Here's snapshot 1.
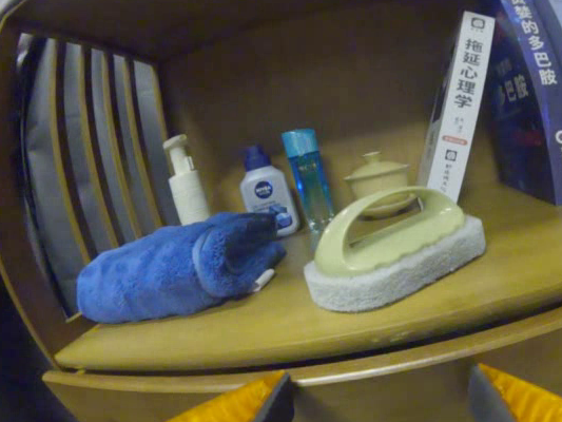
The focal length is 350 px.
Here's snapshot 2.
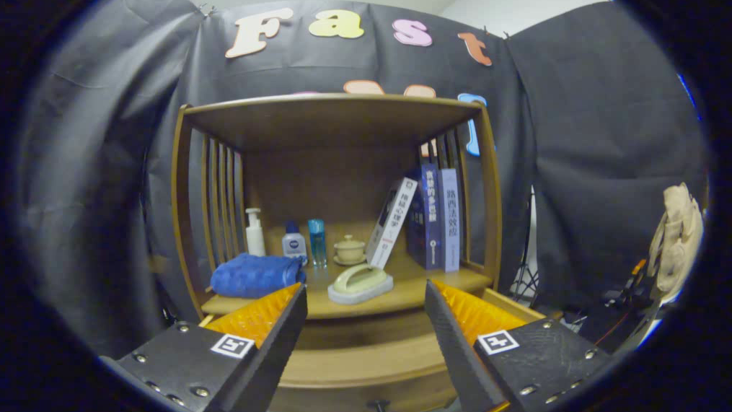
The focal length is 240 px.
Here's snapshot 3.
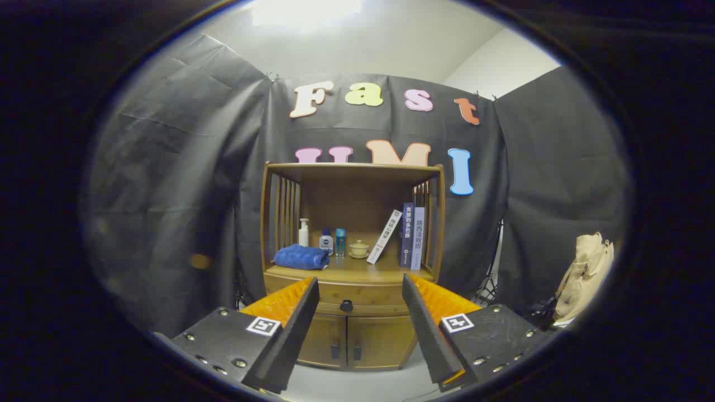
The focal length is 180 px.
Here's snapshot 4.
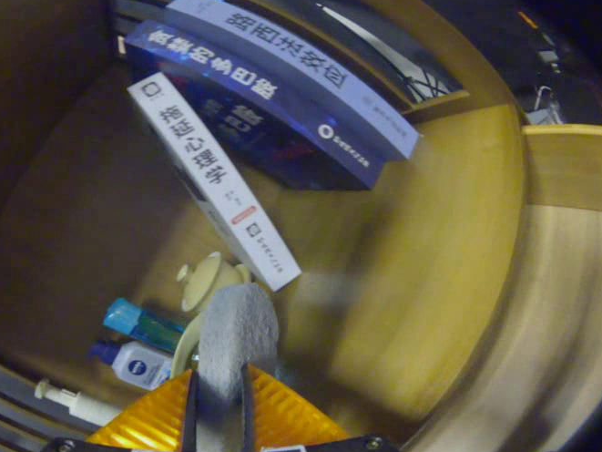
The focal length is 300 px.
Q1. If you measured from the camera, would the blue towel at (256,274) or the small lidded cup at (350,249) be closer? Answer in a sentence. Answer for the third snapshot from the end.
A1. Of the blue towel at (256,274) and the small lidded cup at (350,249), the camera is closer to the blue towel.

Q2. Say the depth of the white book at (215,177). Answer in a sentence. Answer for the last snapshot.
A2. The camera sees the white book at (215,177) at a depth of 23.0 cm.

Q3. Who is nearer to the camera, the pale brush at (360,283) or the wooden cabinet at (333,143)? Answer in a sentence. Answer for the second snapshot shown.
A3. When the pale brush at (360,283) and the wooden cabinet at (333,143) are compared by distance to the camera, the closer is the pale brush.

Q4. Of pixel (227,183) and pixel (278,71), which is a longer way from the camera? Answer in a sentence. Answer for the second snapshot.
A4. Of pixel (227,183) and pixel (278,71), the more remote from the camera is pixel (278,71).

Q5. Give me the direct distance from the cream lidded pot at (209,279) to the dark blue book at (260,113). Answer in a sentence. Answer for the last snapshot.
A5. As the crow flies, the cream lidded pot at (209,279) to the dark blue book at (260,113) is 18.8 cm.

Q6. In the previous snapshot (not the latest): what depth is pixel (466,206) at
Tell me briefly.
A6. The camera sees pixel (466,206) at a depth of 90.9 cm.

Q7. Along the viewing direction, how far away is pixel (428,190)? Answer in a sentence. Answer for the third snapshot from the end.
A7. From where the picture was taken, pixel (428,190) is about 50.2 cm away.

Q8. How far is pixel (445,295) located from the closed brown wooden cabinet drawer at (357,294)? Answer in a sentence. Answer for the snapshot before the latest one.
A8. The vector from pixel (445,295) to the closed brown wooden cabinet drawer at (357,294) has a length of 43.6 cm.

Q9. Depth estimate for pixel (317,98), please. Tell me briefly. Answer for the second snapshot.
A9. The camera depth at pixel (317,98) is 33.4 cm.

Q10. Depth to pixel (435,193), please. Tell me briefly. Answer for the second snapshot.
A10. The distance from the camera to pixel (435,193) is 50.0 cm.

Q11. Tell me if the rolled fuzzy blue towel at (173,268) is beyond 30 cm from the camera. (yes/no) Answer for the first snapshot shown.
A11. no

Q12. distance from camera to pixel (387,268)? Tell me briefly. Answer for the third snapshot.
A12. Pixel (387,268) lies at roughly 61.9 cm from the camera.

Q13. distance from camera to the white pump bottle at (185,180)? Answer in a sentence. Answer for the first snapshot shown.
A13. From the lens, the white pump bottle at (185,180) is about 43.7 cm away.

